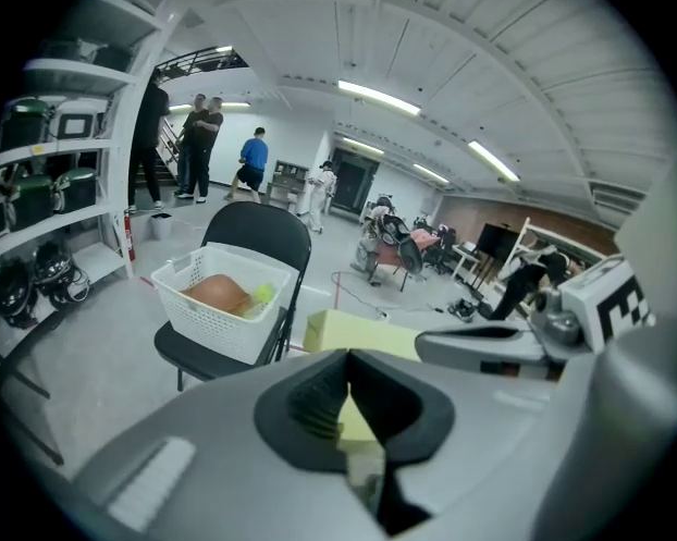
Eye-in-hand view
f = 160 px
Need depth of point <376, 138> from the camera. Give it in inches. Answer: Close to 151.6 inches.
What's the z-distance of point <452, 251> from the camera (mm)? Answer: I'd estimate 4072 millimetres.
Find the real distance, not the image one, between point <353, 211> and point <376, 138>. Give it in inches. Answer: I'd say 91.9 inches.
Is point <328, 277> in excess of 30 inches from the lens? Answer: yes
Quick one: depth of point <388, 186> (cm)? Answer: 486.5 centimetres from the camera.
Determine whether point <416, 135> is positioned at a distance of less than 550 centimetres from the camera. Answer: yes
